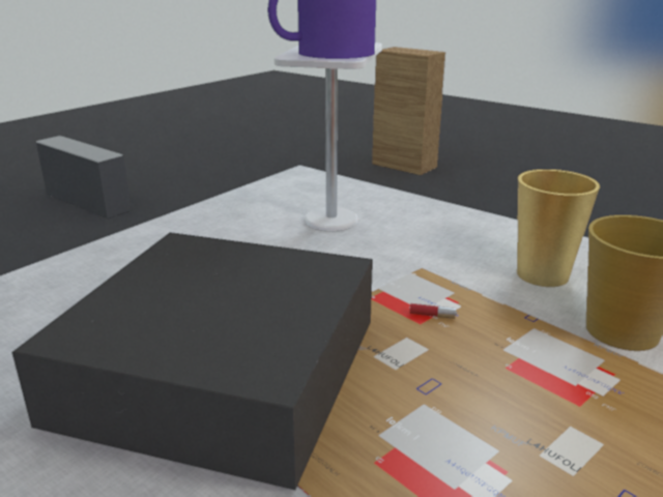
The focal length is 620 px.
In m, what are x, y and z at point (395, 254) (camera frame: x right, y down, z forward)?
(0.075, 0.007, 0.734)

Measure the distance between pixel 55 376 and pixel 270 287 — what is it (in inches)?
6.85

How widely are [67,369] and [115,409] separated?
1.66 inches

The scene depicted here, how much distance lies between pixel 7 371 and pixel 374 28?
496mm

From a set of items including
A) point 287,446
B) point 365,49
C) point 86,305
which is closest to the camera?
point 287,446

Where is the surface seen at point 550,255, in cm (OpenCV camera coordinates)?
(22.6, 0.7, 64.1)

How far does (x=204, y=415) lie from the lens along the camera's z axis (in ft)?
1.321

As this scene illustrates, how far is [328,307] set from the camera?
0.486m

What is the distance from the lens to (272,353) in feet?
1.409

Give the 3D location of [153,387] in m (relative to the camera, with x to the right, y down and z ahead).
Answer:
(-0.116, 0.091, 0.406)

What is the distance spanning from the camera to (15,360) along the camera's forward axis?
1.424ft

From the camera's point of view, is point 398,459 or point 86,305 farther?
point 86,305

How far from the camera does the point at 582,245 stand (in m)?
0.756

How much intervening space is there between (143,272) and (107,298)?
0.157 feet

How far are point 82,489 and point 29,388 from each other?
0.084 meters

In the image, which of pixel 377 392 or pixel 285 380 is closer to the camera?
pixel 285 380

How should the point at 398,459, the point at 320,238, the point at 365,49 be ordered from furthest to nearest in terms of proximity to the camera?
the point at 320,238, the point at 365,49, the point at 398,459

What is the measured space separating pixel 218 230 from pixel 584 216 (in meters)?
0.435

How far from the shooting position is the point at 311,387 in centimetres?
41.3

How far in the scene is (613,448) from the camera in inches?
17.47

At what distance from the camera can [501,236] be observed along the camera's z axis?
0.780 metres

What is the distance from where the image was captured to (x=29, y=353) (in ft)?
1.407
